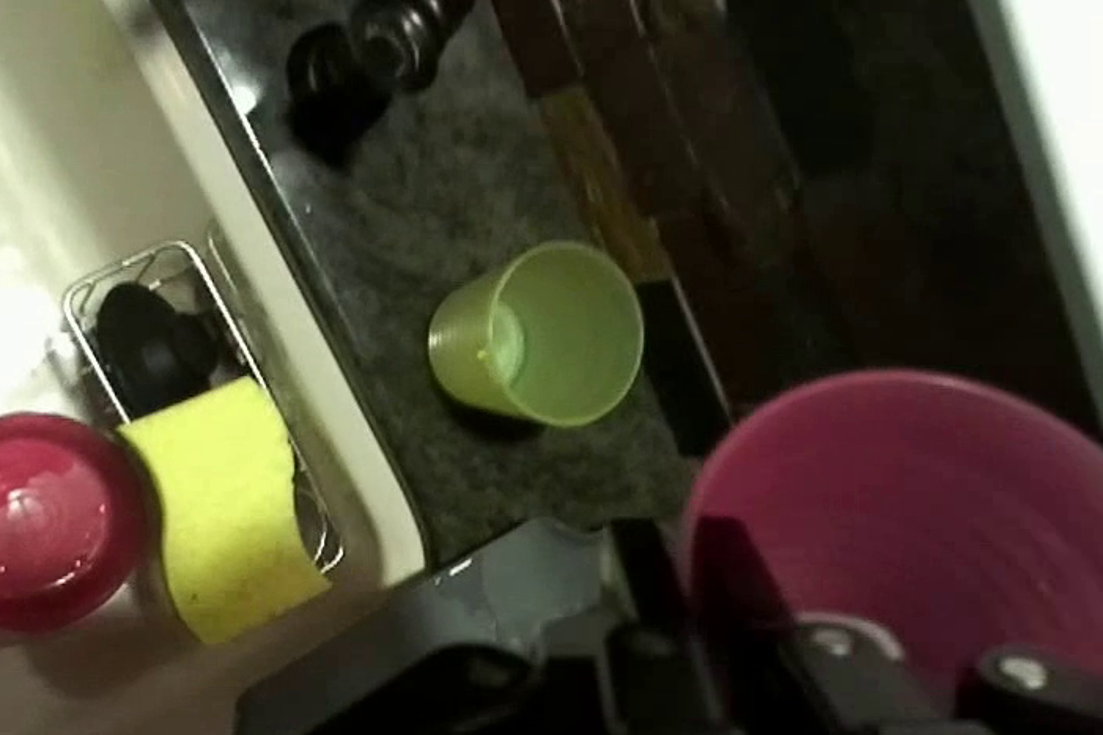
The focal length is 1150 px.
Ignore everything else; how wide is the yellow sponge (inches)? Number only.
2.7
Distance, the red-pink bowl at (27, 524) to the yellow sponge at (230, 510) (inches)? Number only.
6.5
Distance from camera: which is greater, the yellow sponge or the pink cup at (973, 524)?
yellow sponge
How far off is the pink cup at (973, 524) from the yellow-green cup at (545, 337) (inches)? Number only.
13.9
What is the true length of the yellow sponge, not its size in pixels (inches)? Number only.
4.5
